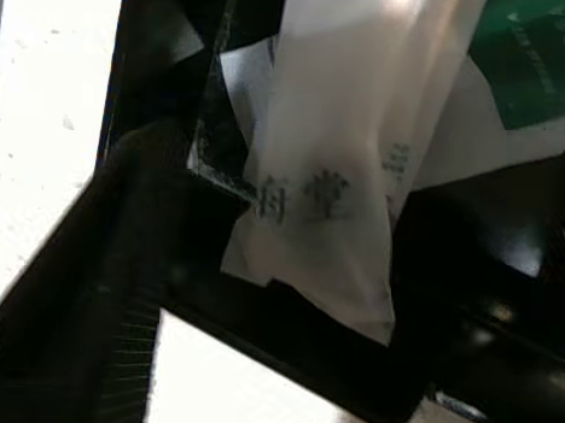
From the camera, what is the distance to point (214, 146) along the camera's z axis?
0.191m

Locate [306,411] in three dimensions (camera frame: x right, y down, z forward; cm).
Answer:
(0.7, 6.0, 23.7)

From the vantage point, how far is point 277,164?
15.6 centimetres

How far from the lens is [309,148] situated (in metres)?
0.151

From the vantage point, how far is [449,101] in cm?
15.3

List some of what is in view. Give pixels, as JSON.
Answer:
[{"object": "green band", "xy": [563, 46]}]

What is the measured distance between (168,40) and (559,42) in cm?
7.8

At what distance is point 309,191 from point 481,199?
37 millimetres

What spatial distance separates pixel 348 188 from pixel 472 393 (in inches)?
1.98

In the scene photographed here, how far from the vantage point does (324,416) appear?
235mm

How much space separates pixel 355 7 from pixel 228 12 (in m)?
0.046

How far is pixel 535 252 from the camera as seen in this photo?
163mm

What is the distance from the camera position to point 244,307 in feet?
0.543

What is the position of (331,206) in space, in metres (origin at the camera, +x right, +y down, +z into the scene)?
(0.010, -0.001, 0.152)

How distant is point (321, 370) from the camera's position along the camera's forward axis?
15.9 centimetres
